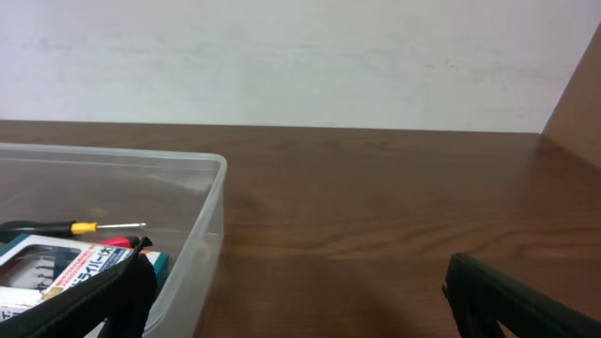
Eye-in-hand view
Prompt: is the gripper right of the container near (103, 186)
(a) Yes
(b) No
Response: a

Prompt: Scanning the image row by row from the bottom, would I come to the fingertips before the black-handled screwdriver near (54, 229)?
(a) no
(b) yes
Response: b

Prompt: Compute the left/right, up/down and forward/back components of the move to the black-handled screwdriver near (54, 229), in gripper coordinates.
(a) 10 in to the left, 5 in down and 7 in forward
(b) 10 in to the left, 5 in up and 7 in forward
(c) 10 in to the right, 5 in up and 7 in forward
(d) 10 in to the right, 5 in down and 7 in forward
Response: a

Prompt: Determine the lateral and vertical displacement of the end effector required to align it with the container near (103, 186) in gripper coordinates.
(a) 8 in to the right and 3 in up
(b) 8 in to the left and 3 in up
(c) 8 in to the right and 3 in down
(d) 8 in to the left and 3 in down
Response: d

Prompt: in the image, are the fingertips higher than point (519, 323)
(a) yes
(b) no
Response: a

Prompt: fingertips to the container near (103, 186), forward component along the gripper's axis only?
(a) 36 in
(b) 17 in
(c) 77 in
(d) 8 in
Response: d

